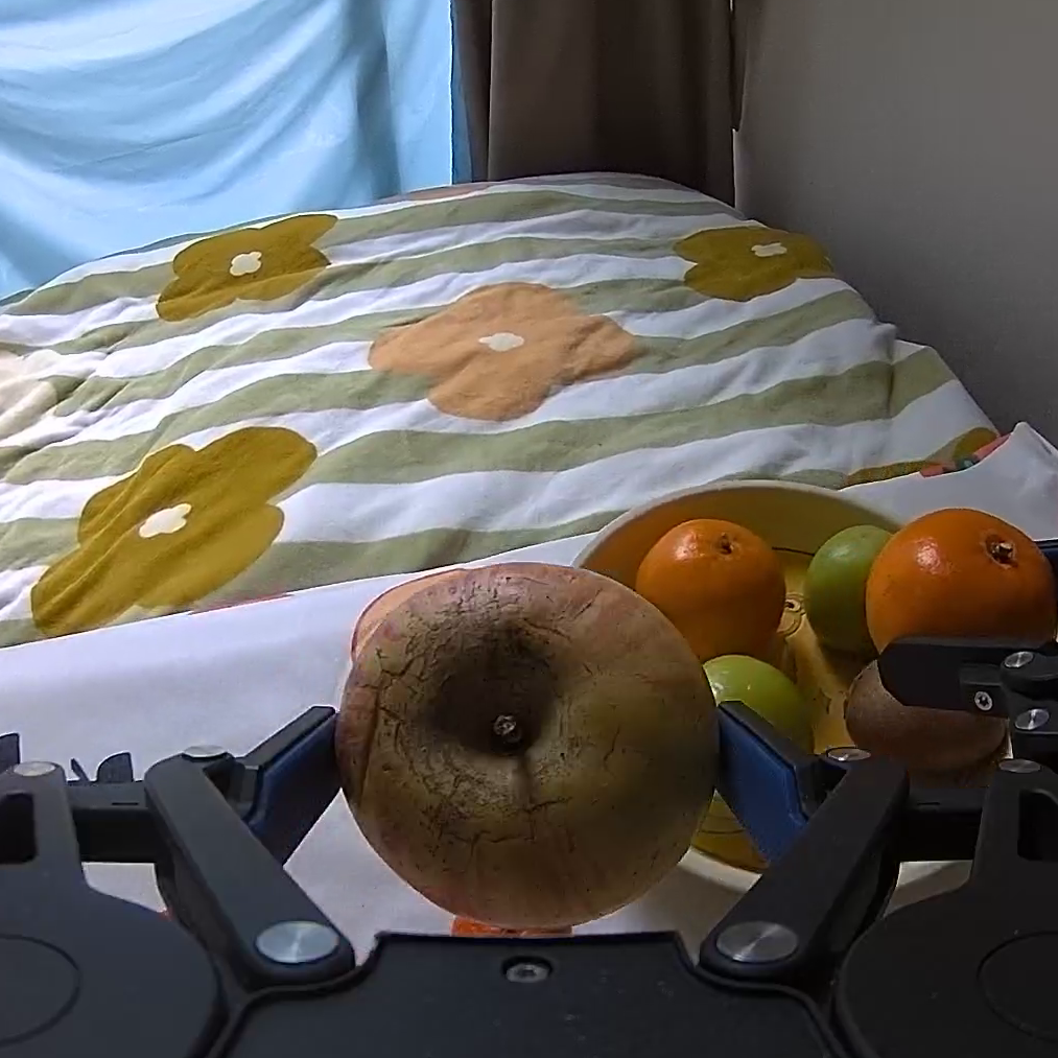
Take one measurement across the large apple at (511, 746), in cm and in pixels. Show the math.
Real size ≈ 6.5 cm
Endpoints: (336, 746), (715, 746)
Apparent size = 715 - 336 = 379 px
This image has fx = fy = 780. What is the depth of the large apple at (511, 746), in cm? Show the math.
Distance from the camera = focal length · real size / apparent size = 780 · 6.5 / 379 = 13.4 cm
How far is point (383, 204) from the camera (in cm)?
115.8
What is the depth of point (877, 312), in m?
1.112
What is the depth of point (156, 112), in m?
1.191
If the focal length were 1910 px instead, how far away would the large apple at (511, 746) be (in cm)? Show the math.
Distance from the camera = focal length · real size / apparent size = 1910 · 6.5 / 379 = 32.8 cm
